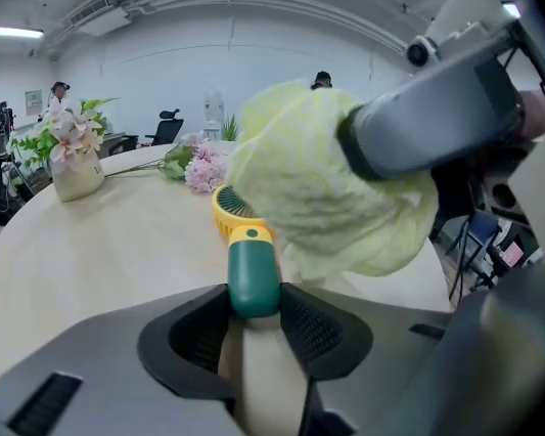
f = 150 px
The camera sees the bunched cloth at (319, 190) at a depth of 0.052 metres.
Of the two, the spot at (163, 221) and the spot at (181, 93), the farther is the spot at (181, 93).
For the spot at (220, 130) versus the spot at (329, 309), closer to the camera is the spot at (329, 309).
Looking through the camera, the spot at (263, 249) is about 0.095 metres away.
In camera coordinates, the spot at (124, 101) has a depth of 1.703 metres.
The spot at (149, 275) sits 0.107 metres from the camera.
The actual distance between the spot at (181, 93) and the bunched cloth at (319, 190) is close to 3.227 metres.
